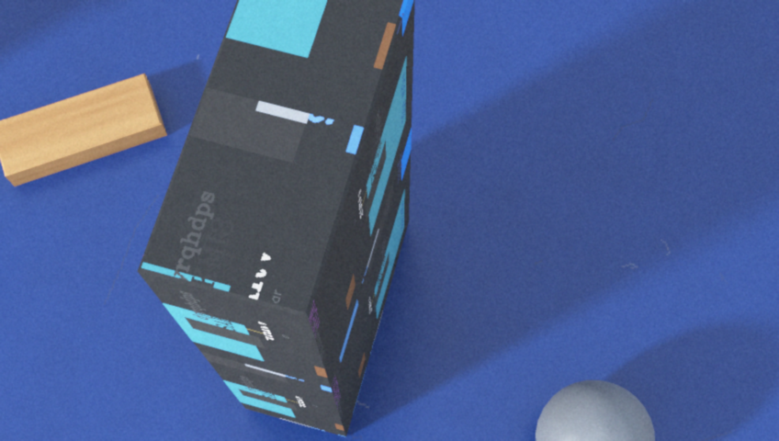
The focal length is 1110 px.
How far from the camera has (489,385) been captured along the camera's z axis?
15.90 inches

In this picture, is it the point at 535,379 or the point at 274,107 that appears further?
the point at 535,379

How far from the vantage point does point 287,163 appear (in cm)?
24.2

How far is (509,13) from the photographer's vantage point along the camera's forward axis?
0.453 m

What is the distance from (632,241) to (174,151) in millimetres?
179

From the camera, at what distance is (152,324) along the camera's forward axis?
41.2 centimetres

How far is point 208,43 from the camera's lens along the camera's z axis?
17.71 inches

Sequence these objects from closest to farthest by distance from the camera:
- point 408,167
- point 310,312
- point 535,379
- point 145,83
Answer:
point 310,312, point 408,167, point 535,379, point 145,83

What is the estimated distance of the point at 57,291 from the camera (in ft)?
1.367

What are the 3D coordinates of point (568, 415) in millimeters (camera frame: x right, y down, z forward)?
(58, 64, 365)

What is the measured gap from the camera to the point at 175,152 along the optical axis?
43.5 cm

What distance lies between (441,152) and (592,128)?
0.197ft

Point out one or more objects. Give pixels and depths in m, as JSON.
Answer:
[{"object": "block", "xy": [79, 130], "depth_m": 0.425}]

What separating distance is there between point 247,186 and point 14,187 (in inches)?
8.74

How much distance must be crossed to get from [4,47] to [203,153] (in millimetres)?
244

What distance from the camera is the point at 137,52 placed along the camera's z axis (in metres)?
0.449

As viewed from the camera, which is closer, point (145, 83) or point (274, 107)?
point (274, 107)

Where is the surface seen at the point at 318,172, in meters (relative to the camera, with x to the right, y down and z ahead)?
(-0.015, -0.010, 0.241)
